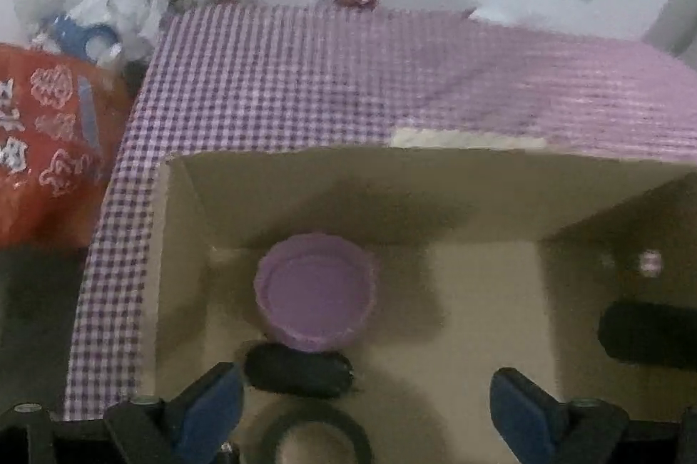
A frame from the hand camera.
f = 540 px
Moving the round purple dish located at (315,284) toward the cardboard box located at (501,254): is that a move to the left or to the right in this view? Right
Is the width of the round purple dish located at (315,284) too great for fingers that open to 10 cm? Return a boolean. False
